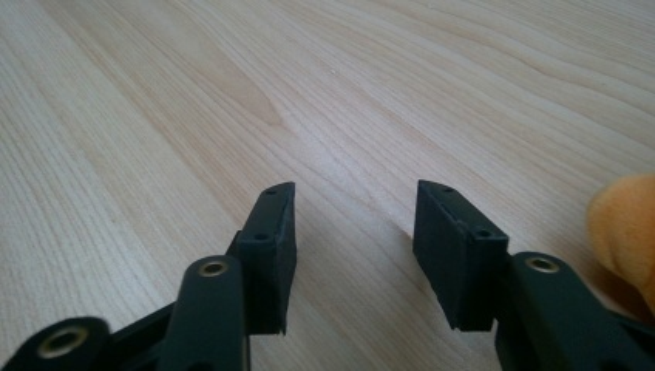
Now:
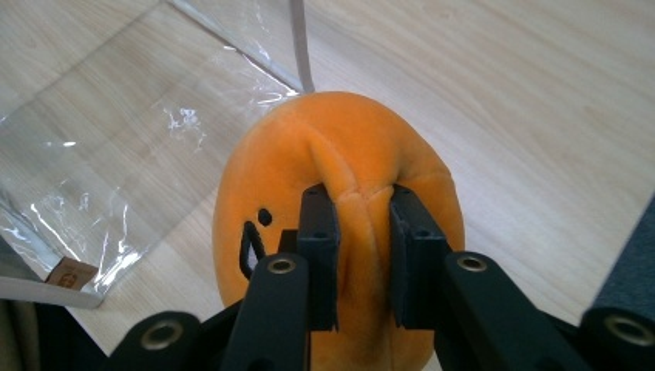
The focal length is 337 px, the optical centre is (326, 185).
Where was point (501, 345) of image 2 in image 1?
on the gripper
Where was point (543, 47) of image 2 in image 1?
out of view
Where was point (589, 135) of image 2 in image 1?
out of view
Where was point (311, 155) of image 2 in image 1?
out of view
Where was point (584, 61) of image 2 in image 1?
out of view
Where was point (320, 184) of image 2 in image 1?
moved
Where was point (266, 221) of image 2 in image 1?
moved
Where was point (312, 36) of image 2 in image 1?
out of view
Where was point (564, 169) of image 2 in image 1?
out of view
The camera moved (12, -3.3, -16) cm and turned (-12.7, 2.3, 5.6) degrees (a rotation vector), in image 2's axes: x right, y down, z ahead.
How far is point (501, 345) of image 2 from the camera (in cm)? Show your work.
Same point in image 1: it moves with the camera, so can't triangulate
Estimated depth ~ 4.9 cm
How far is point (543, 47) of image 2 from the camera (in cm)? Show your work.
Same point in image 1: out of view, so can't triangulate
Estimated depth ~ 32.4 cm
